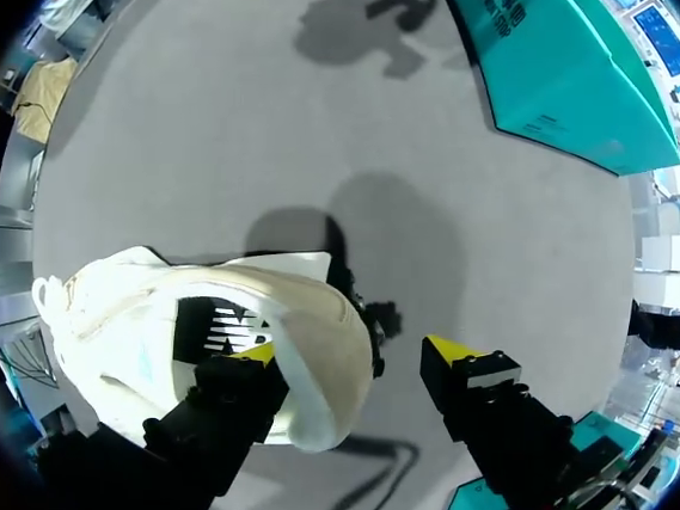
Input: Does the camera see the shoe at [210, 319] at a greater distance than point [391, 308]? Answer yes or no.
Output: No.
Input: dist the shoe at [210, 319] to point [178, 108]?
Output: About 18.7 cm.
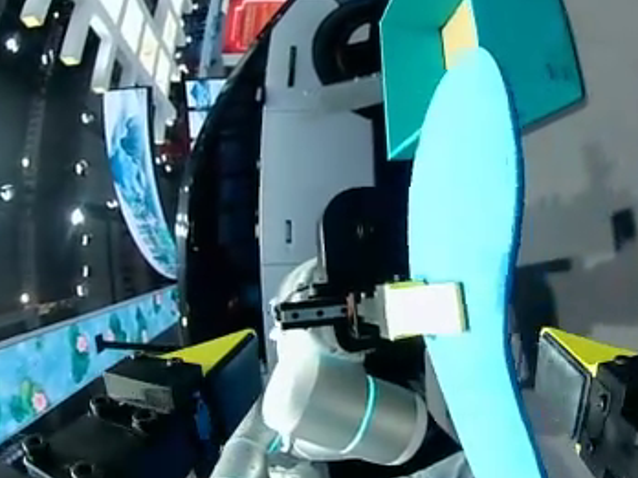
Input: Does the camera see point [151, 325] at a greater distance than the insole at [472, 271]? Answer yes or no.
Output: Yes.
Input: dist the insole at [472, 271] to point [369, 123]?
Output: About 268.5 cm.
